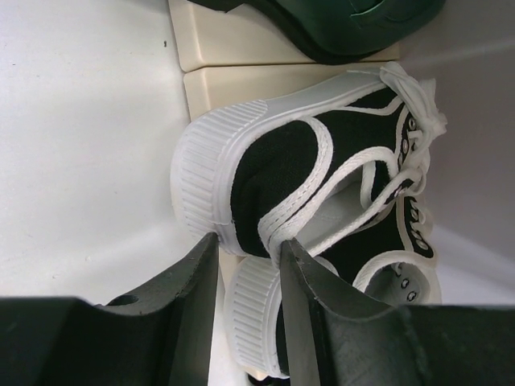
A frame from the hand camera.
Question: For the sneaker at column 304, row 165 to come in line with the fixed gripper, does it have to move right? Write 1 for yes and 0 for no.
Answer: 0

Question: Would translating the gripper in the image's +x direction increase its horizontal distance from the green shoe at column 335, row 31? Write 1 for yes and 0 for no.
Answer: 0

Question: i need to know: does the sneaker at column 304, row 165 go farther from the camera or closer to the camera when it's moved to the green shoe at column 335, row 31?
Answer: Farther.

Question: To place the green shoe at column 335, row 31 at the sneaker at column 304, row 165, would a person move it down or up in the picture?
Answer: Down.

